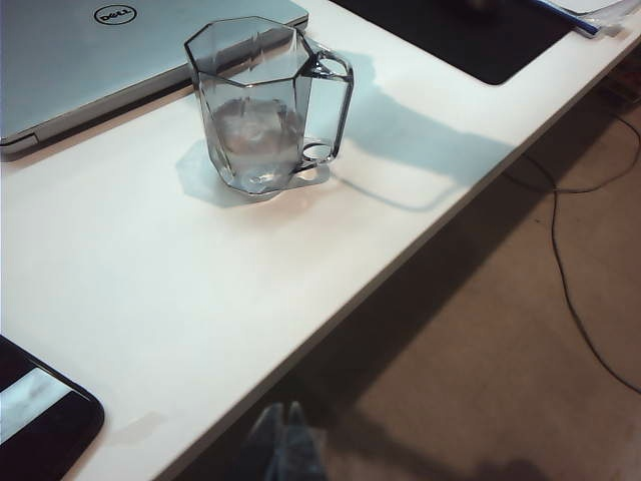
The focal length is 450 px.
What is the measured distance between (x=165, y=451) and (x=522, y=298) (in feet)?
3.910

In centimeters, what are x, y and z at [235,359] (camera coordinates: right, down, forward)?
(-5.6, 7.0, 27.2)

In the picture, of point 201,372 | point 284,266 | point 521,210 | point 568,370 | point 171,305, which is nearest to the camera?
point 201,372

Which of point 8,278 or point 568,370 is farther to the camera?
point 568,370

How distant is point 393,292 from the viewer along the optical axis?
122.7 cm

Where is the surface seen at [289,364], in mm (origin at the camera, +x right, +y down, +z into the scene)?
(-24, 77, 284)

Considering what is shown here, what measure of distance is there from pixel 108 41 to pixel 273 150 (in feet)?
0.758

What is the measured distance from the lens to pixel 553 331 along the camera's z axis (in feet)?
3.949

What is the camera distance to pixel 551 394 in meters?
1.099

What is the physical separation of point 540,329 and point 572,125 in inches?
38.19

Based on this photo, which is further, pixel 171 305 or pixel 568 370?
pixel 568 370

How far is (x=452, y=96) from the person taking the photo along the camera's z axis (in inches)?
18.00

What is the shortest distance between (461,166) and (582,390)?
38.34 inches

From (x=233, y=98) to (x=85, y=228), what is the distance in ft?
0.470

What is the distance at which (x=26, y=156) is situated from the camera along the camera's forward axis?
357 millimetres

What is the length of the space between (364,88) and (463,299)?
903 mm

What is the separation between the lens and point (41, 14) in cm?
44.4

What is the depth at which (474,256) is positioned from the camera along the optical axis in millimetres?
1330

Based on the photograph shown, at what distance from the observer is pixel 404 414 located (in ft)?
3.403

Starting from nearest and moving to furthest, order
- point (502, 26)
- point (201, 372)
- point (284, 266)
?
point (201, 372) → point (284, 266) → point (502, 26)

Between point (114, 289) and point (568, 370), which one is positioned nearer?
point (114, 289)

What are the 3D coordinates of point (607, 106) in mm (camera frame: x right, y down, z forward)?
(1143, -554, 1877)

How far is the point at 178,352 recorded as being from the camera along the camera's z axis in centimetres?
27.2
